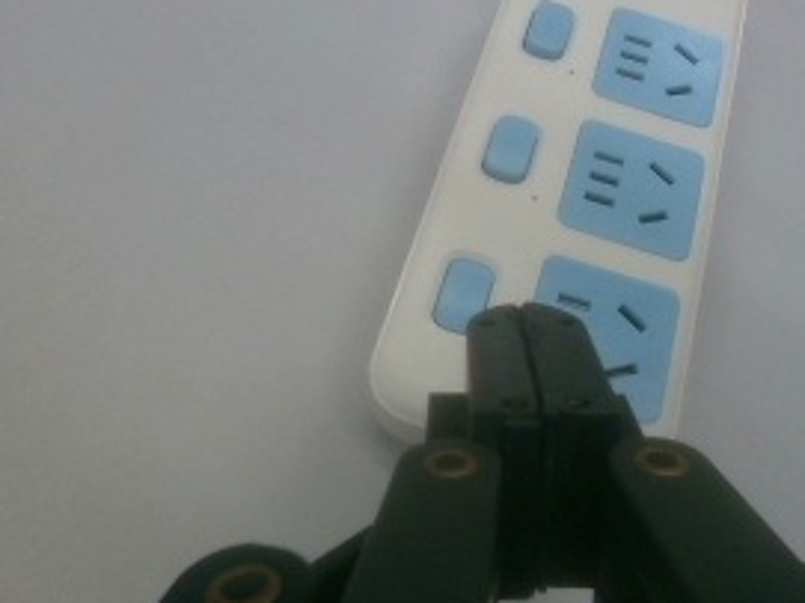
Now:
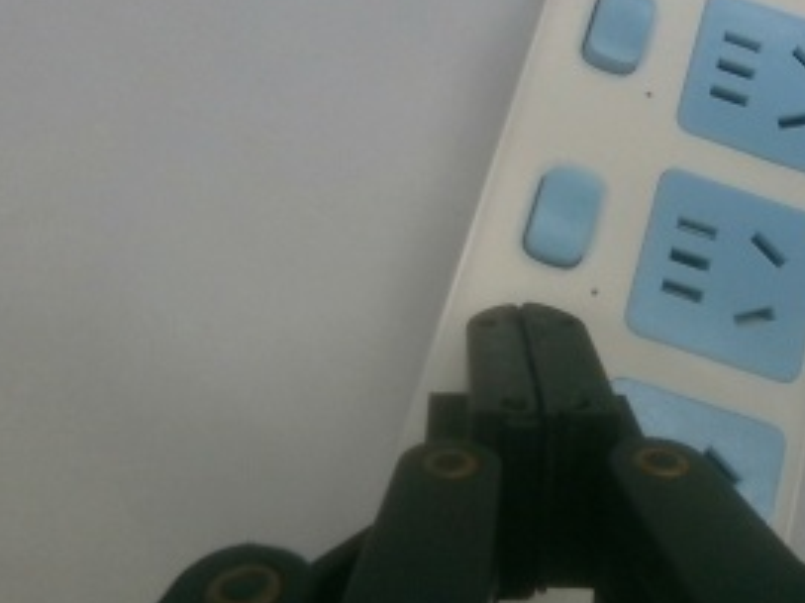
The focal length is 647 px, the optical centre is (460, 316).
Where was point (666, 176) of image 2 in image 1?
[586, 124]
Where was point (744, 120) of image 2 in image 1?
[641, 89]
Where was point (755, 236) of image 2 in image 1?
[652, 164]
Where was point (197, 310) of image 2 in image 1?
[233, 238]
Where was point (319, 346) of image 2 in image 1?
[327, 265]
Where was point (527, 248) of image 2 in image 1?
[485, 169]
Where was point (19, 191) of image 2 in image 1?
[98, 153]
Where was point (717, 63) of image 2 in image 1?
[620, 53]
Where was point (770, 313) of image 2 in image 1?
[665, 215]
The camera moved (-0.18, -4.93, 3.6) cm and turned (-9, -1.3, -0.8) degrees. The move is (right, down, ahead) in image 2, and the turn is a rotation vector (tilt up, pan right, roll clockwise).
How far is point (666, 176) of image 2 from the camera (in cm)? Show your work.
Match in image 1: (586, 124)
Lens distortion: small
Corrected for the turn = (586, 124) rotated by (9, 1.3, 0.8) degrees = (613, 8)
Disparity in y = 8 - 176 = -168 px
Pixels from centre = 8 - 316 = -308 px
Depth = (focal length * move down - pixels from centre * move ahead) / disparity = (647 * (-4.93) - (-308) * 3.6) / (-168) = (-3189.71 - (-1108.8)) / (-168) = -2080.91 / (-168) = 12.4 cm
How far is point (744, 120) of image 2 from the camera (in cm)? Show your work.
Match in image 1: (641, 89)
Lens distortion: small
Corrected for the turn = (641, 89) rotated by (9, 1.3, 0.8) degrees = (675, -32)
Disparity in y = -32 - 120 = -152 px
Pixels from centre = -32 - 316 = -348 px
Depth = (focal length * move down - pixels from centre * move ahead) / disparity = (647 * (-4.93) - (-348) * 3.6) / (-152) = (-3189.71 - (-1252.8)) / (-152) = -1936.91 / (-152) = 12.7 cm
